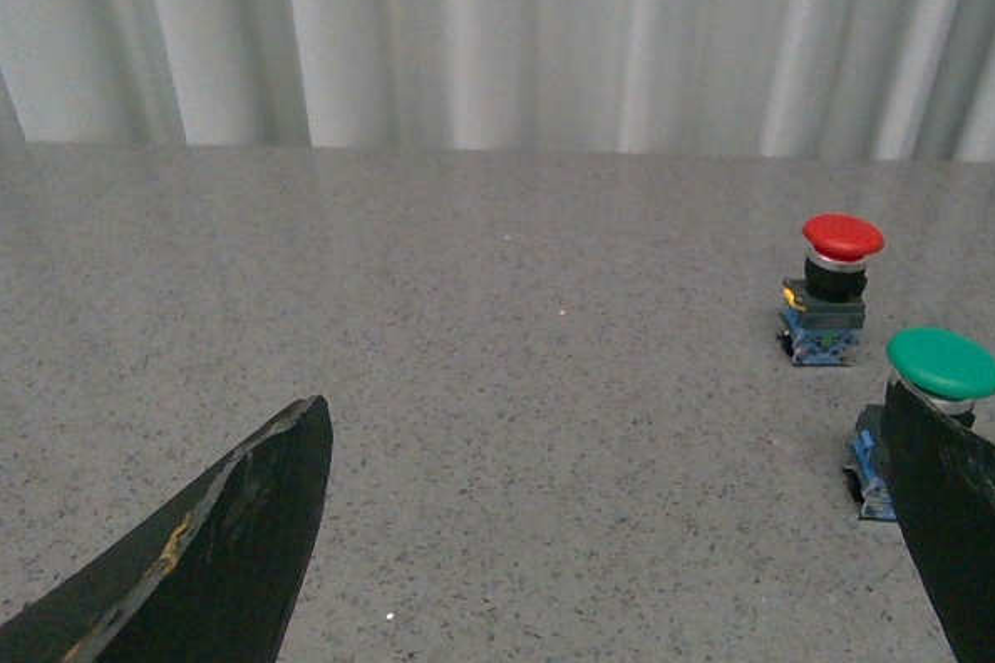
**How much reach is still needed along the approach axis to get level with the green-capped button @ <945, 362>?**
Approx. 11.6cm

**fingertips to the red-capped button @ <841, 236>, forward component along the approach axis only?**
Approx. 21.5cm

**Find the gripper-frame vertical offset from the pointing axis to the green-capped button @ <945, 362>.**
8.5cm down

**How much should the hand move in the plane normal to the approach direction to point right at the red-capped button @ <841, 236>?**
14.3cm right, 8.3cm down

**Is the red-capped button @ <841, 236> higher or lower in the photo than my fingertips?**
Higher

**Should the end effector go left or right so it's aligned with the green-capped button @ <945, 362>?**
Right

